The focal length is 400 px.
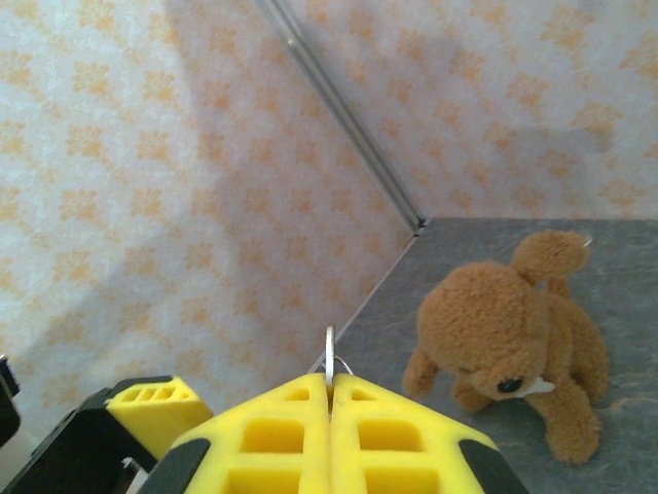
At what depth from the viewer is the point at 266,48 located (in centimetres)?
73.5

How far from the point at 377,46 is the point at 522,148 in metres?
0.288

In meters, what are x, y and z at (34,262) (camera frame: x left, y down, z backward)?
(0.429, 0.028, -0.572)

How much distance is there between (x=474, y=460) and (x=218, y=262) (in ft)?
2.278

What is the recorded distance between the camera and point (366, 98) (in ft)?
2.536

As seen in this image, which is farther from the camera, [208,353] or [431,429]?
[208,353]

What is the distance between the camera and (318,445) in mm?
63

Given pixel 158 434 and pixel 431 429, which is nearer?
pixel 431 429

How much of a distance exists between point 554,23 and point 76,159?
66.7cm

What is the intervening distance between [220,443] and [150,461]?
0.778 feet

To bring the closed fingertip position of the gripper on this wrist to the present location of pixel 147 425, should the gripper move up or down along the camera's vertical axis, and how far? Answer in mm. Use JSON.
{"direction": "down", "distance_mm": 74}

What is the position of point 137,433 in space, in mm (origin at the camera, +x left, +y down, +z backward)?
(119, 116, -243)

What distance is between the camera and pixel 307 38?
75.2 cm

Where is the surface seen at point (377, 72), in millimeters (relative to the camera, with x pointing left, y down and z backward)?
(-79, -302, -707)

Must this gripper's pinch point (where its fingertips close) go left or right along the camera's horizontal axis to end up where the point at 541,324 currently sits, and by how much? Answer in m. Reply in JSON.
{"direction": "right", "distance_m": 0.182}

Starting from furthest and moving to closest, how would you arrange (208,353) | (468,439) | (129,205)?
(208,353) > (129,205) > (468,439)

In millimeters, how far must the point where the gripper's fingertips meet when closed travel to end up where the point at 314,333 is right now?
756

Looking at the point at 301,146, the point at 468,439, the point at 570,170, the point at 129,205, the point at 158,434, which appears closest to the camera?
the point at 468,439

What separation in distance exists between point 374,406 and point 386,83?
71.6cm

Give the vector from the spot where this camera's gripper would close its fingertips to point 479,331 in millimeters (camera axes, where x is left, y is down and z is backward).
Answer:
(-124, 40, -246)

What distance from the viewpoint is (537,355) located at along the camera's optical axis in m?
0.336

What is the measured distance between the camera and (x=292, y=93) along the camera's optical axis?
769 millimetres

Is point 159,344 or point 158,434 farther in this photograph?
point 159,344

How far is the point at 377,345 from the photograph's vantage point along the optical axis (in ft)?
2.255

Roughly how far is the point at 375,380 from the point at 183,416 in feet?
1.454

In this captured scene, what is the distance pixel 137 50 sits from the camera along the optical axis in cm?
62.3

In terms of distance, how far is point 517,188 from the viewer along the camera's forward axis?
685 millimetres
